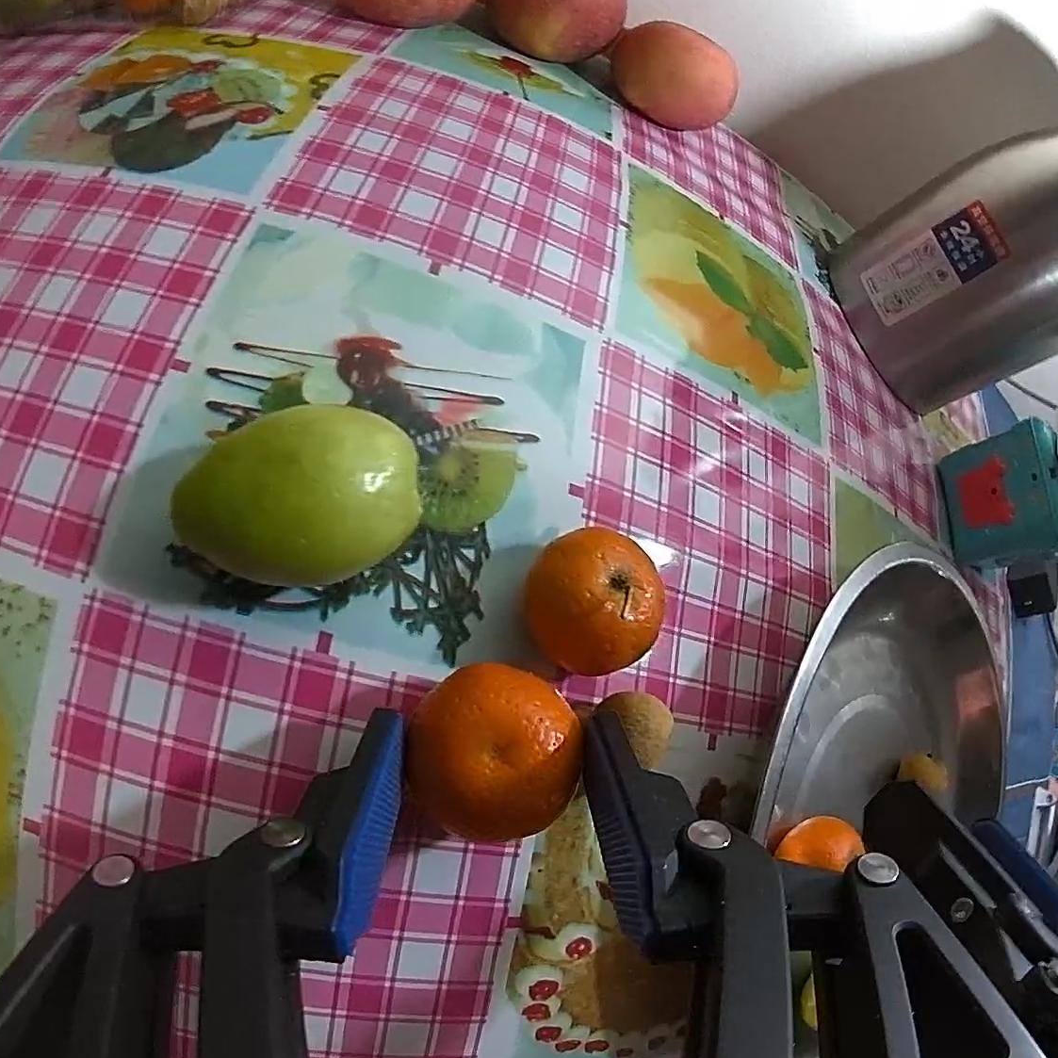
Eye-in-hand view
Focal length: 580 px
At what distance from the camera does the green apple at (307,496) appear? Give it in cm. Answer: Approximately 10.8 centimeters
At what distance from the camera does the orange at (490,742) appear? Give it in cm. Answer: Approximately 11.0 centimeters
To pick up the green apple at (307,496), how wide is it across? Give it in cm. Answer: Approximately 3.7 centimeters
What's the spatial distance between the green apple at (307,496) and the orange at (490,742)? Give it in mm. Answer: Approximately 60 millimeters
